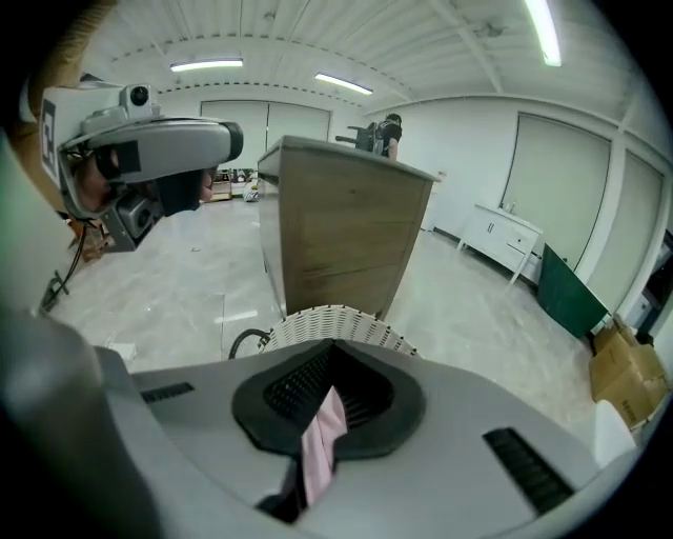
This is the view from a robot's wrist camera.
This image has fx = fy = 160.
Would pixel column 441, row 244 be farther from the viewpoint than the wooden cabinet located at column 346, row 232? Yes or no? Yes
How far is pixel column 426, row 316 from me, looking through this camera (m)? Close to 0.947 metres.
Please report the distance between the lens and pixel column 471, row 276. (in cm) I'd say 149.2 centimetres.
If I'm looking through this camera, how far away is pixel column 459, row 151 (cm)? Around 209.8 centimetres.
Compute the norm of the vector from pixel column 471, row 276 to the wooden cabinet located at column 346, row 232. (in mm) ~1903 millimetres
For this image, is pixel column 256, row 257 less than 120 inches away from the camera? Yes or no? Yes
